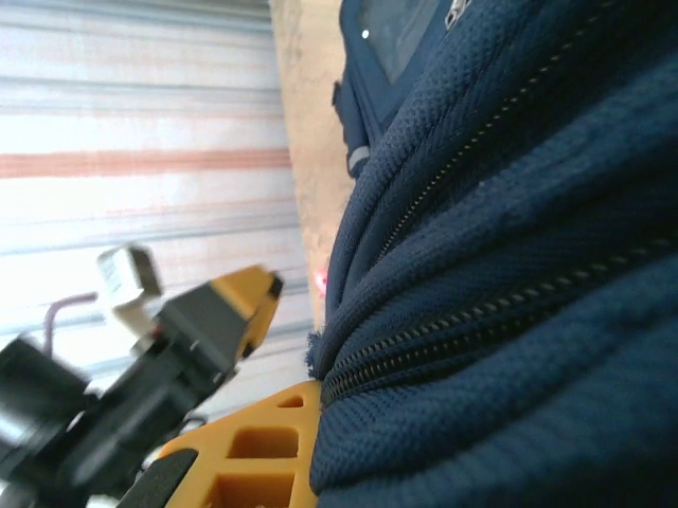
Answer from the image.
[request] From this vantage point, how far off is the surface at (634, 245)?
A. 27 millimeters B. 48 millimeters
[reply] B. 48 millimeters
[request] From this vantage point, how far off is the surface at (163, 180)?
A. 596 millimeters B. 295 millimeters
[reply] A. 596 millimeters
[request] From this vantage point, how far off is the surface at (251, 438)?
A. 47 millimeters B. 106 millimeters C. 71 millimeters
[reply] C. 71 millimeters
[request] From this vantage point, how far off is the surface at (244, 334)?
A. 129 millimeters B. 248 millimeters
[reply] B. 248 millimeters
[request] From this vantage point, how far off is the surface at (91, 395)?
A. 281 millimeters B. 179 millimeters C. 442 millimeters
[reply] A. 281 millimeters
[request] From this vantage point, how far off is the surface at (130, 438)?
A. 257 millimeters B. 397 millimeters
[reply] A. 257 millimeters
